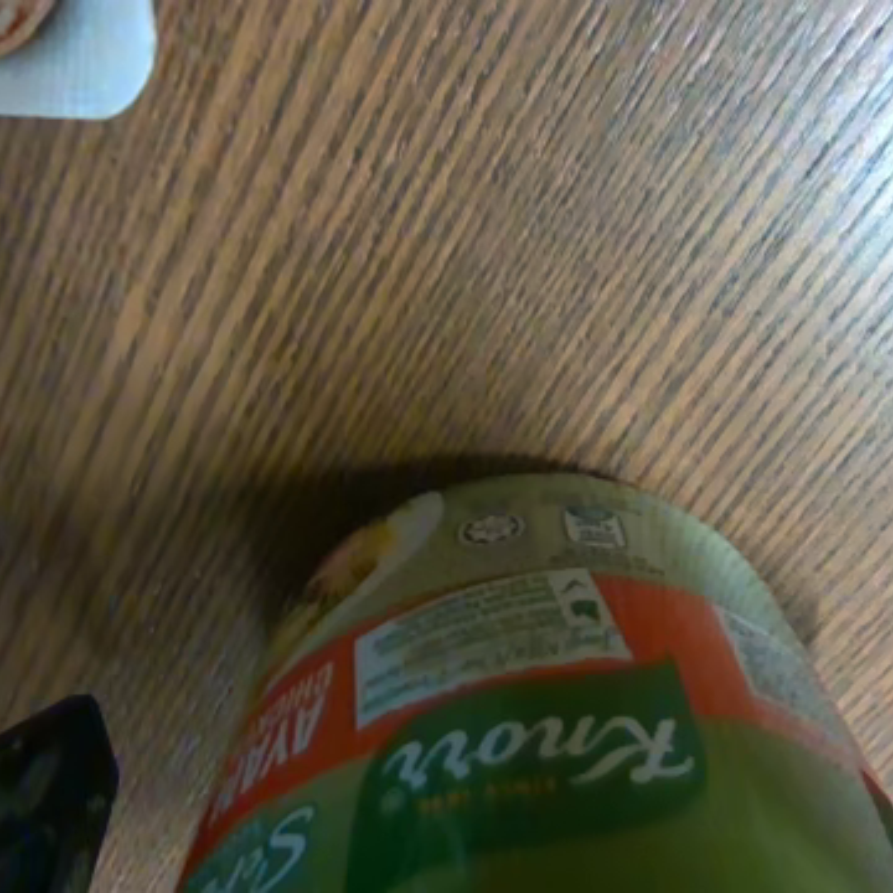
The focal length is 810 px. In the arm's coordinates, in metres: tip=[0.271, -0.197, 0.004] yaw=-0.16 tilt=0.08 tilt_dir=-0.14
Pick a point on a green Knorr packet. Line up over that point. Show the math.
Green Knorr packet: pixel (542, 723)
Spot straight below the gripper: (529, 660)
Error right in the image ≈ -0.002 m
Error up in the image ≈ 0.031 m (as if seen from straight overhead; perspective puts the point's pixel below the landing spot)
Image right, in the arm's axes = (cos(yaw), sin(yaw)) = (cos(-0.16), sin(-0.16)) = (0.987, -0.159)
Image up, in the arm's axes = (-sin(yaw), cos(yaw)) = (0.159, 0.987)
Move = error right × image right + error up × image up = -0.002 × (0.987, -0.159) + 0.031 × (0.159, 0.987) = (0.003, 0.031) m
Target = tip + move = (0.271, -0.197) + (0.003, 0.031) = (0.274, -0.166) m
Distance to move = √(0.003² + 0.031²) = 0.031 m
Lined up before the move (within 0.02 m)? 0.031 ≥ 0.02, so no
